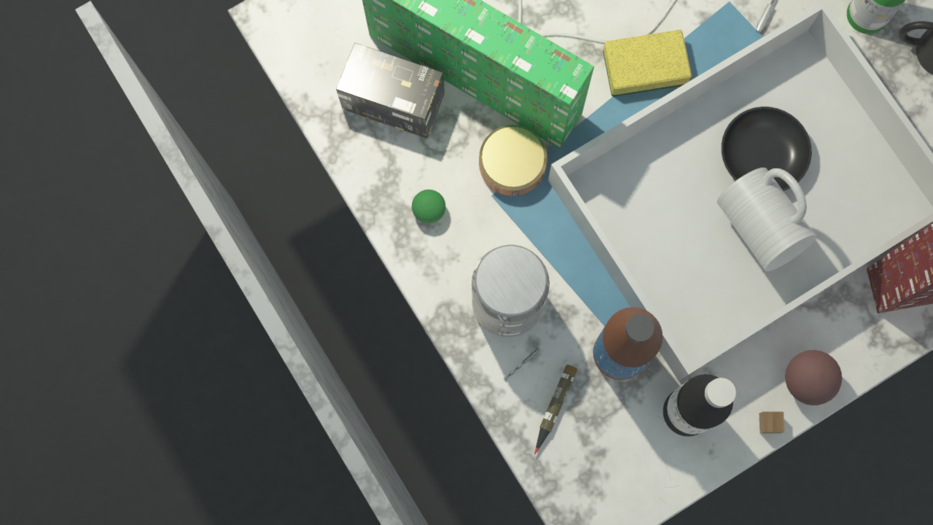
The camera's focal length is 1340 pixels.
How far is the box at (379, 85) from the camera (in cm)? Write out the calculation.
True size ~ 12.6 cm
Endpoints: (343, 73), (439, 107)
Size in the image = sqrt((439 - 343)**2 + (107 - 73)**2) = 102 px
Distance from the camera = focal length * true size / size in the image = 1340 * 12.6 / 102 = 165.5 cm
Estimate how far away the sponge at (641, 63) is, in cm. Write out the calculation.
True size ~ 10.4 cm
Endpoints: (606, 69), (687, 56)
Size in the image = sqrt((687 - 606)**2 + (69 - 56)**2) = 82 px
Distance from the camera = focal length * true size / size in the image = 1340 * 10.4 / 82 = 170.0 cm
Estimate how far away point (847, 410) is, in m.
2.38
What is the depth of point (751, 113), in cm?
168.4
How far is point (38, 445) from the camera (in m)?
2.37
